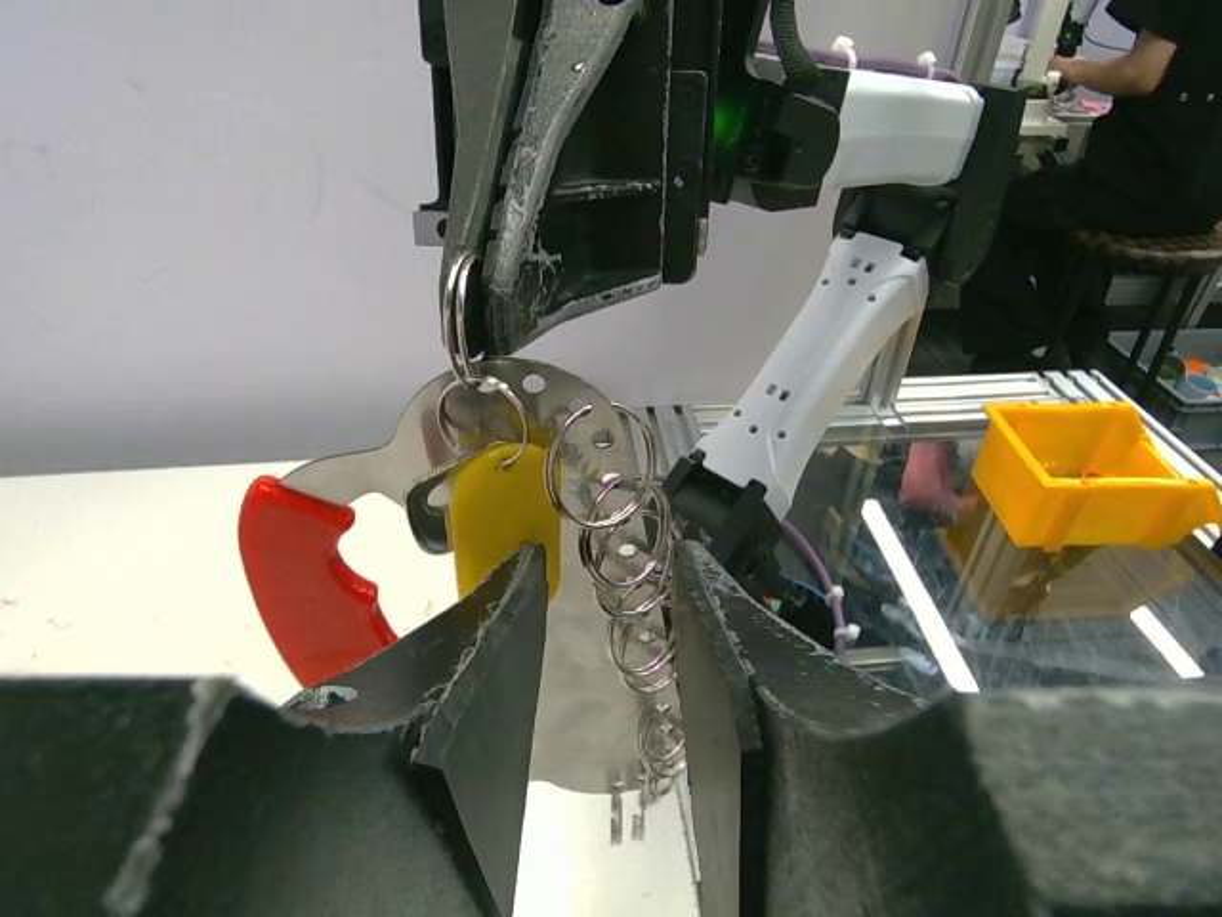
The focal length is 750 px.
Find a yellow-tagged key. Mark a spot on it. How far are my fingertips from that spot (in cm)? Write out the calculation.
Where the fingertips would meet: at (612, 557), depth ≈ 14.9 cm
Yellow-tagged key: at (503, 511), depth ≈ 13.3 cm
Ahead = object depth - fingertip depth = 13.3 - 14.9 = -1.6 cm
Right of the fingertips ≈ -1.9 cm
Down from the fingertips ≈ -1.0 cm
Total distance = √(ahead² + right² + down²) = √((-1.6)² + (-1.9)² + (-1.0)²) = 2.7 cm
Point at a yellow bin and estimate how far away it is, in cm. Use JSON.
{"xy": [1062, 491], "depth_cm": 58.7}
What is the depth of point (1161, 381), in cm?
202.5
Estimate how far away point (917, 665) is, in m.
0.545
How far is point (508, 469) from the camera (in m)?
0.131
